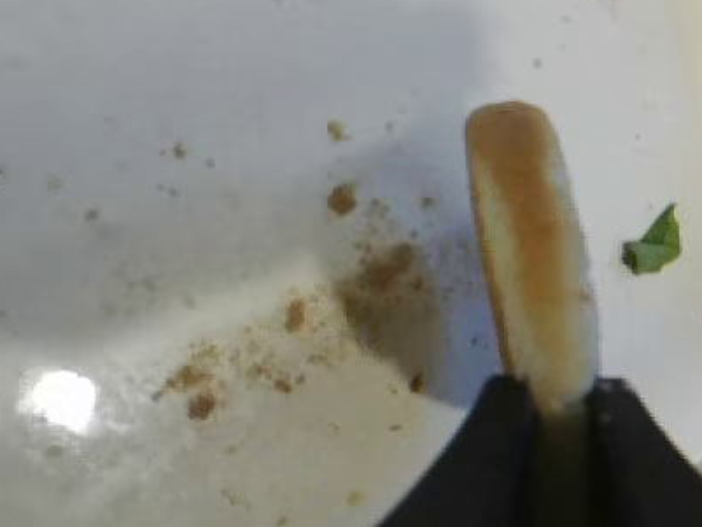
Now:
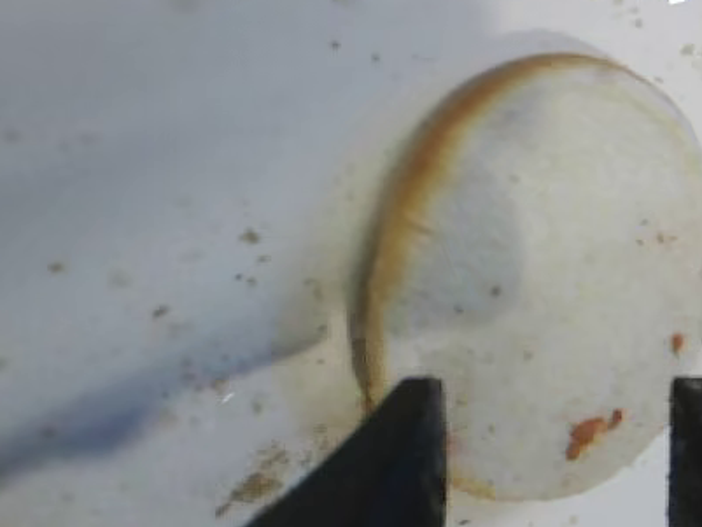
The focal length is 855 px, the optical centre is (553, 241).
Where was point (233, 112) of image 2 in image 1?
[141, 37]
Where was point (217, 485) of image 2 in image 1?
[146, 369]
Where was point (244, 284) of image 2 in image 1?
[160, 189]
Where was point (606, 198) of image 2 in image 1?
hidden
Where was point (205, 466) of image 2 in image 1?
[134, 351]
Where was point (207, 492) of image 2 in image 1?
[137, 374]
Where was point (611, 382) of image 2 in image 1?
hidden
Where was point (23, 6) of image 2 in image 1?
out of view
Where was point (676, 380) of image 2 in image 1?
on the gripper
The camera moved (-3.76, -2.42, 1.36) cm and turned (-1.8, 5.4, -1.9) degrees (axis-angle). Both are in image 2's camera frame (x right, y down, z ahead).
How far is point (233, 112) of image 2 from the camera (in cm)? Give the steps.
In image 1: (141, 37)
Lens distortion: small
Without the rotation = (141, 37) rotated by (1.8, -5.4, 1.9) degrees = (41, -19)
Parallax in x = 41 − 233 = -192 px
Pixels from centre = 41 − 553 = -512 px
Depth = (focal length × move right − pixels from centre × move ahead) ÷ parallax = (855 × (-3.76) − (-512) × 1.36) ÷ (-192) = (-3214.8 − (-696.32)) ÷ (-192) = -2518.48 ÷ (-192) = 13.1 cm
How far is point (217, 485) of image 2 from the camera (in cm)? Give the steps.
In image 1: (146, 369)
Lens distortion: small
Without the rotation = (146, 369) rotated by (1.8, -5.4, 1.9) degrees = (40, 332)
Parallax in x = 40 − 217 = -177 px
Pixels from centre = 40 − 553 = -513 px
Depth = (focal length × move right − pixels from centre × move ahead) ÷ parallax = (855 × (-3.76) − (-513) × 1.36) ÷ (-177) = (-3214.8 − (-697.68)) ÷ (-177) = -2517.12 ÷ (-177) = 14.2 cm
